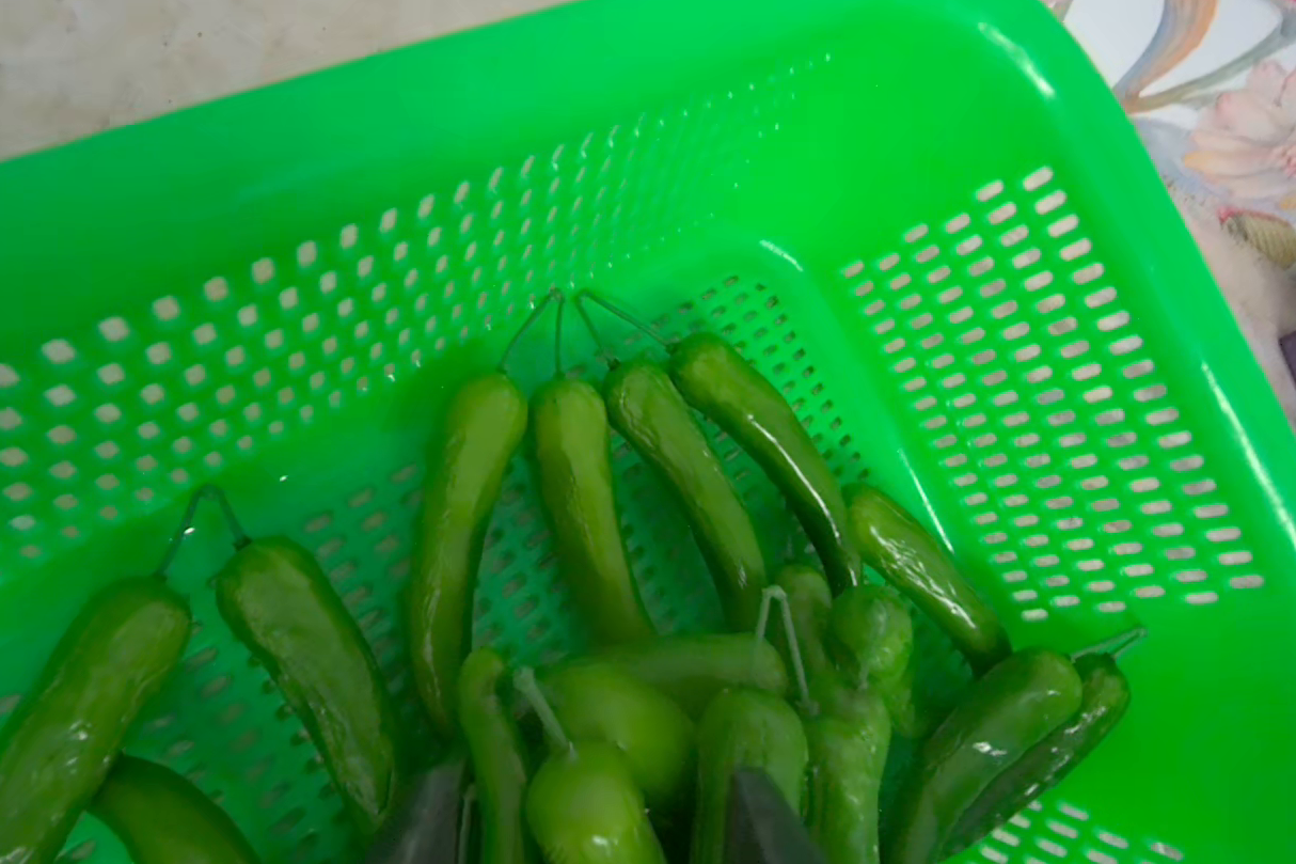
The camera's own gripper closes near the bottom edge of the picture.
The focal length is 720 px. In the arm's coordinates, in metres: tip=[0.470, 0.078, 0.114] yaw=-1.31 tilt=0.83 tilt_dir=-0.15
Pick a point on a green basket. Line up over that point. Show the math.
Green basket: at (580, 116)
Where the gripper would land: (517, 767)
Gap right in the image ≈ 0.002 m
Gap up in the image ≈ 0.108 m
Image right, in the arm's axes = (cos(yaw), sin(yaw)) = (cos(-1.31), sin(-1.31)) = (0.258, -0.966)
Image up, in the arm's axes = (-sin(yaw), cos(yaw)) = (0.966, 0.258)
Move = gap right · image right + gap up · image up = 0.002 · (0.258, -0.966) + 0.108 · (0.966, 0.258) = (0.105, 0.026) m
New position = tip + move = (0.470, 0.078) + (0.105, 0.026) = (0.575, 0.104) m
Distance to move = √(0.105² + 0.026²) = 0.108 m
Lined up before the move (within 0.02 m)? 0.108 ≥ 0.02, so no
